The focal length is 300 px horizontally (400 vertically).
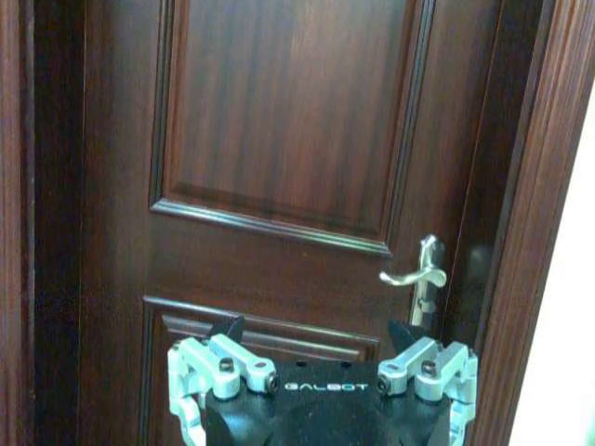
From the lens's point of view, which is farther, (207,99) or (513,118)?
(207,99)

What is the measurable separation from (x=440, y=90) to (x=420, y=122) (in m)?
0.052

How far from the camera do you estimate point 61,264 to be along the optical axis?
50.7cm

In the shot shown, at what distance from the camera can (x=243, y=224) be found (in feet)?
1.820

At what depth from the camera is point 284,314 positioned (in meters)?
0.579

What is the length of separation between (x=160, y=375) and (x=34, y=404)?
0.604ft

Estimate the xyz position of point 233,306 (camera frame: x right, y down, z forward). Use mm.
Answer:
(-129, 117, 575)

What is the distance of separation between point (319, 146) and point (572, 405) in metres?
0.535

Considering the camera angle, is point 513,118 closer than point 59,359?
Yes

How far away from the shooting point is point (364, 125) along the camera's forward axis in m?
0.543

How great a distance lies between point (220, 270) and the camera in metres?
0.565

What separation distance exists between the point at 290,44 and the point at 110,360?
560 mm

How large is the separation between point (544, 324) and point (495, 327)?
0.093 m

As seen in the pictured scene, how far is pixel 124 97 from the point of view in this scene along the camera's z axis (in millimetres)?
523

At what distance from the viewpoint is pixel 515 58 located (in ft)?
1.524

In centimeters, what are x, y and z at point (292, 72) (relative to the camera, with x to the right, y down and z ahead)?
(-1.7, -20.0, 53.1)

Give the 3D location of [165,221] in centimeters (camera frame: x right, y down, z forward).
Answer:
(-25.0, -0.3, 55.2)

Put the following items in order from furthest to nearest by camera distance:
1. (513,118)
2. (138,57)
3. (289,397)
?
(138,57), (513,118), (289,397)

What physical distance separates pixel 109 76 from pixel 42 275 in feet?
0.868

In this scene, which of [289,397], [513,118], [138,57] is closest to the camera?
[289,397]

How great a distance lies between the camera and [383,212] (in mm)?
562

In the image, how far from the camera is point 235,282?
1.867ft

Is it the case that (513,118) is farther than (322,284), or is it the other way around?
(322,284)
